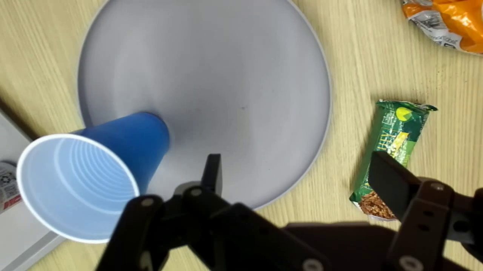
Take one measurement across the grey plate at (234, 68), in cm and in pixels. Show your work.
Actual span ~ 26.4 cm
Opposite edges: (79, 104), (330, 104)
Span in the image = 330 - 79 = 251 px
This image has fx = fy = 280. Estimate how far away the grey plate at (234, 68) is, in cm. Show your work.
Distance = focal length * actual span / span in the image = 280 * 26.4 / 251 = 29.5 cm
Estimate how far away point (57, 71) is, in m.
0.304
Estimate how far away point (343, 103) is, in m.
0.287
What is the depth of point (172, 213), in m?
0.106
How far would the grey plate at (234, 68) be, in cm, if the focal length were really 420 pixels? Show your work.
Distance = focal length * actual span / span in the image = 420 * 26.4 / 251 = 44.2 cm
